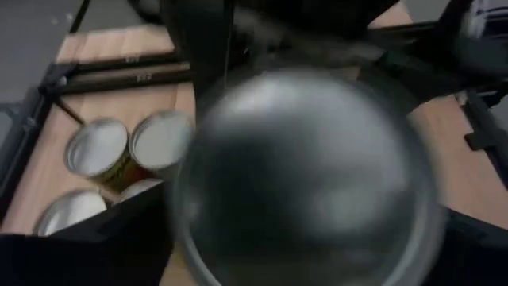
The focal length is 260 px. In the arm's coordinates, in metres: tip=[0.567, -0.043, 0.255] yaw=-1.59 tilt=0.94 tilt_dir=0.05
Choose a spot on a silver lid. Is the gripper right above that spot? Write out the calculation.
Silver lid: pixel (305, 175)
Where the gripper would land: (279, 190)
Error right in the image ~ 0.008 m
Error up in the image ~ -0.012 m, ignoring height (the point only appears above the landing spot because of the viewpoint)
Image right, in the arm's axes = (cos(yaw), sin(yaw)) = (cos(-1.59), sin(-1.59)) = (-0.019, -1.000)
Image up, in the arm's axes = (-sin(yaw), cos(yaw)) = (1.000, -0.019)
Move = error right * image right + error up * image up = 0.008 * (-0.019, -1.000) + (-0.012) * (1.000, -0.019) = (-0.012, -0.008) m
Goal = tip + move = (0.567, -0.043) + (-0.012, -0.008) = (0.555, -0.051) m
Length of the move = sqrt((-0.012)**2 + (-0.008)**2) = 0.014 m
Lined up (within 0.02 m)? 0.014 < 0.02, so yes
